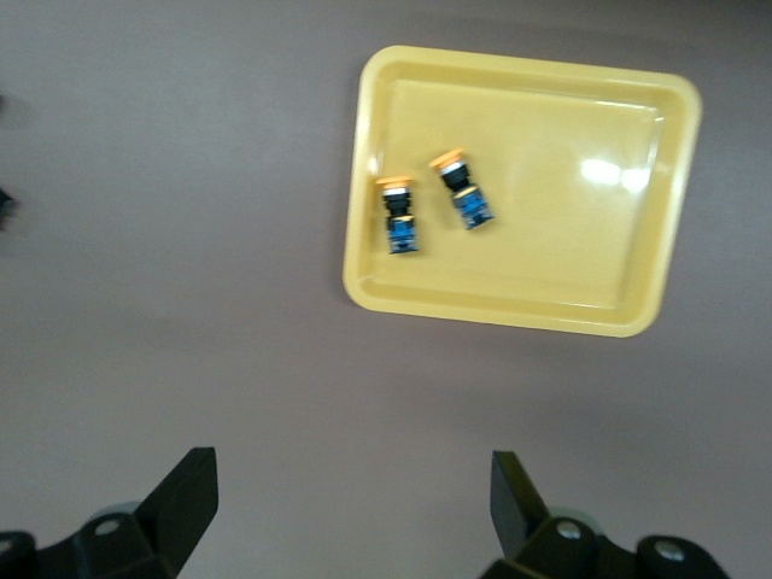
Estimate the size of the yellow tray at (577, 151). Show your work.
Actual size ≈ 33.5 cm
Edge pixels: (353, 174), (679, 209)
Size in the image = √((679 - 353)² + (209 - 174)²) = 328 px
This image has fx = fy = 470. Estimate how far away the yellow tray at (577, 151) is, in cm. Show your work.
Depth = focal length · actual size / size in the image = 470 · 33.5 / 328 = 48.0 cm
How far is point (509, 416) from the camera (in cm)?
54.0
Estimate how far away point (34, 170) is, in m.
0.51
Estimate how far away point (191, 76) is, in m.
0.49
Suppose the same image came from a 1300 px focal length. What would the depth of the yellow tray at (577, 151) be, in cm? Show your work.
Depth = focal length · actual size / size in the image = 1300 · 33.5 / 328 = 132.8 cm
